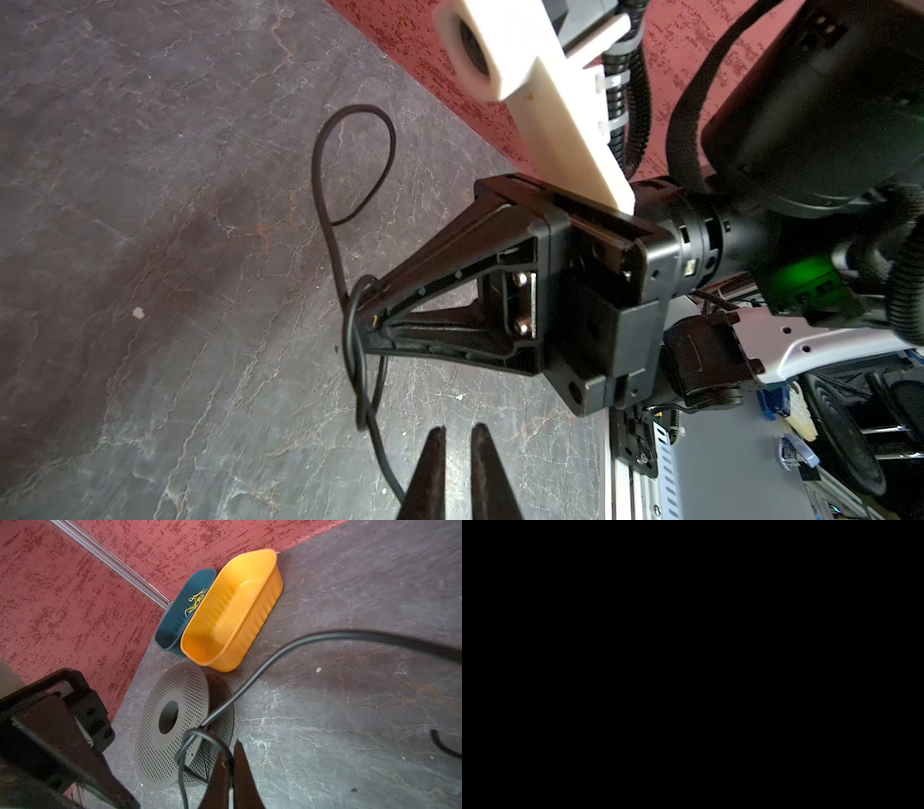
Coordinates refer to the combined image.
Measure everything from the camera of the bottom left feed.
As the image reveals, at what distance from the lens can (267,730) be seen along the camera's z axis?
9.39 inches

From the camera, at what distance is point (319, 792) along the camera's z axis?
0.18 meters

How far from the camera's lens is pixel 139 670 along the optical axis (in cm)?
63.8

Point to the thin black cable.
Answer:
[337, 635]

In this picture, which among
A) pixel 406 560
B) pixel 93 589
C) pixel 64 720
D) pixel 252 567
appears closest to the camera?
pixel 64 720

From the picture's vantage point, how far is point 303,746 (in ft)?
0.67

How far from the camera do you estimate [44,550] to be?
20.30 inches

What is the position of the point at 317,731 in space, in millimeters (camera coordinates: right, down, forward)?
(110, 82, 200)

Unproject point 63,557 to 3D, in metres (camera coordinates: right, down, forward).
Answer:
(-0.556, -0.327, 0.548)

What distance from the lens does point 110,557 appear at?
24.53 inches

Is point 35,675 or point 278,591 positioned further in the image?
point 35,675

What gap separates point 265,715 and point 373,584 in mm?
233

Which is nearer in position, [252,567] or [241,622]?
[241,622]

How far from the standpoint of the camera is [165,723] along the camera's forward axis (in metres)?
0.30

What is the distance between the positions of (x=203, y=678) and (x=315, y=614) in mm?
210

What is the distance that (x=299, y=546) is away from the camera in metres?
0.35

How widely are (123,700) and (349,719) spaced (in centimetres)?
69.1

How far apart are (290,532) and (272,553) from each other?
141 mm
